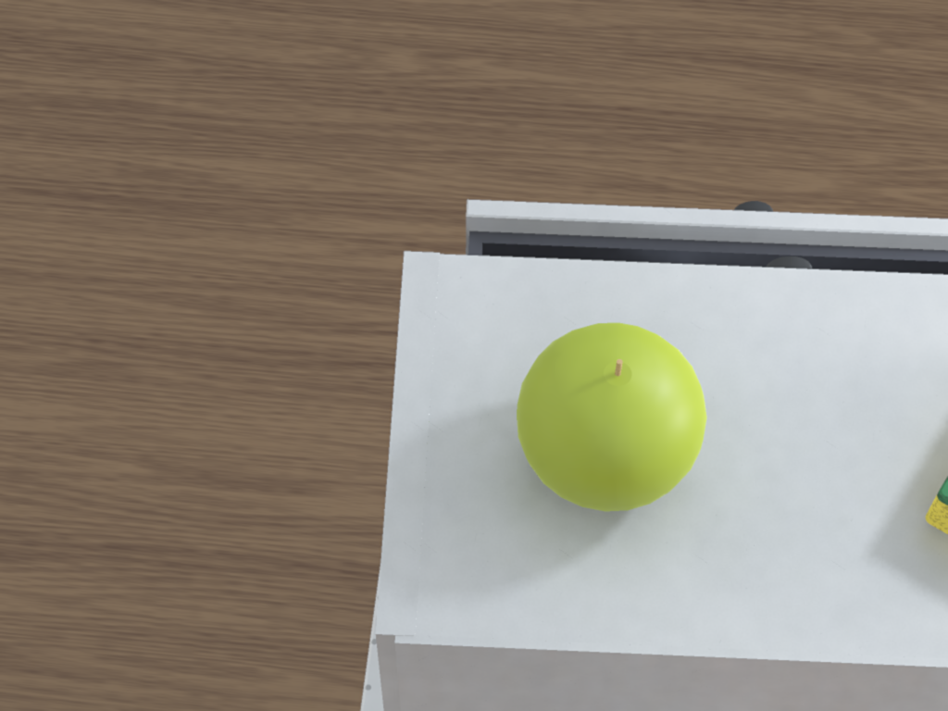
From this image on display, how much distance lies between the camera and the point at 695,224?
40.91 inches

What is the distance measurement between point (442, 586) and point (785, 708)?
17.4 centimetres

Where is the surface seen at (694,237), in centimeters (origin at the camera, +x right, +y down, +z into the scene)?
(12.9, -6.9, 105.0)

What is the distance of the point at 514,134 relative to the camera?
2516 millimetres

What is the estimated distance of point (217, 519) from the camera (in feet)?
7.268

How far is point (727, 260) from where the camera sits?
1055mm

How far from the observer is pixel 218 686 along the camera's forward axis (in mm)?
2108

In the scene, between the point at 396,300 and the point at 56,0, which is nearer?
the point at 396,300

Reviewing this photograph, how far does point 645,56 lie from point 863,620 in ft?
6.194

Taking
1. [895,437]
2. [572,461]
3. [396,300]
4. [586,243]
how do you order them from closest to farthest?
[572,461] < [895,437] < [586,243] < [396,300]

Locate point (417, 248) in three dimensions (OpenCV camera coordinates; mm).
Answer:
(-77, -144, 2419)

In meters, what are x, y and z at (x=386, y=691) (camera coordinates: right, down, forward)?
(-0.041, 0.158, 0.841)

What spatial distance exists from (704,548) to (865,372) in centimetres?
12.2

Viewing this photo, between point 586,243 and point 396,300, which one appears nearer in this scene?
point 586,243

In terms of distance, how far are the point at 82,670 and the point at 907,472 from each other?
1.489 m

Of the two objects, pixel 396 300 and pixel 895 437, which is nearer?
pixel 895 437

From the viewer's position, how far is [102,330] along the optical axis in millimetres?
2350

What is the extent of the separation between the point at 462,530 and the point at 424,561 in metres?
0.022

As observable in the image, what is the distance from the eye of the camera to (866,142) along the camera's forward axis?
2.514 metres

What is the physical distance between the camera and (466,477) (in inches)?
32.18

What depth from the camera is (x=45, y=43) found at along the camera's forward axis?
8.503 ft

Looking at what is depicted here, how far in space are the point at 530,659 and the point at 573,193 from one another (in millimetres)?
1721

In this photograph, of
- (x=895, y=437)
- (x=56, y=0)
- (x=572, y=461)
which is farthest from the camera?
(x=56, y=0)
